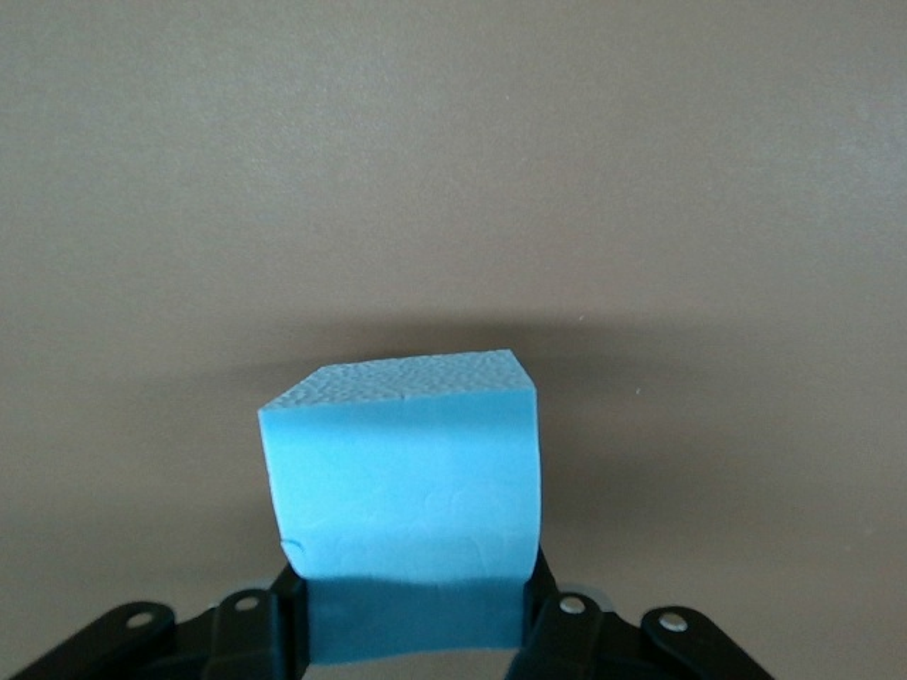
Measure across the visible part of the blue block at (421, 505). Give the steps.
Actual size ≈ 6.0 cm
Endpoints: (277, 518), (539, 495)
Size in pixels = sqrt((539 - 277)^2 + (518 - 495)^2) = 263 px
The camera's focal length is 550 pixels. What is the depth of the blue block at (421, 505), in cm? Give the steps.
Depth = focal length * actual size / size in pixels = 550 * 6.0 / 263 = 12.5 cm
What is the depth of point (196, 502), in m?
0.196
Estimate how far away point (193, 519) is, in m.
0.197
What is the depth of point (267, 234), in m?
0.178
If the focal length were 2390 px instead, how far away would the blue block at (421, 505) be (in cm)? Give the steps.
Depth = focal length * actual size / size in pixels = 2390 * 6.0 / 263 = 54.5 cm
